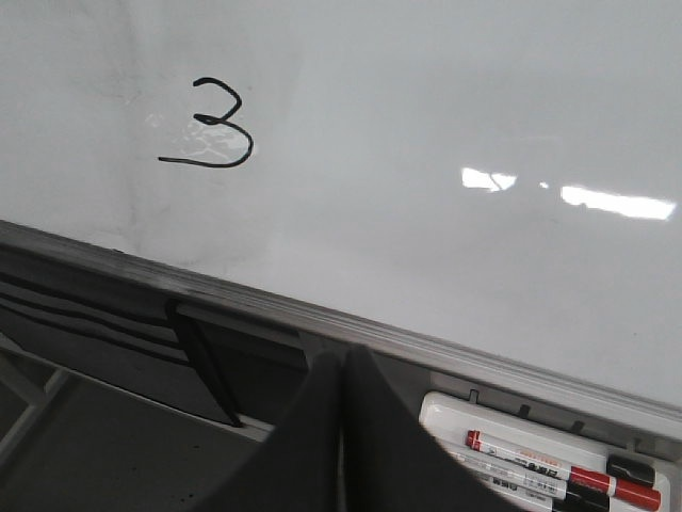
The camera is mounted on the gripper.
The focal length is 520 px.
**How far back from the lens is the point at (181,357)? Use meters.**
0.574 m

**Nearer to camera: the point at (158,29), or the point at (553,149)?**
the point at (553,149)

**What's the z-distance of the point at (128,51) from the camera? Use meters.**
0.359 m

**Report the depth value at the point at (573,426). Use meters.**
0.408 m

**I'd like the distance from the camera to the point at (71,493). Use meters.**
1.123 m

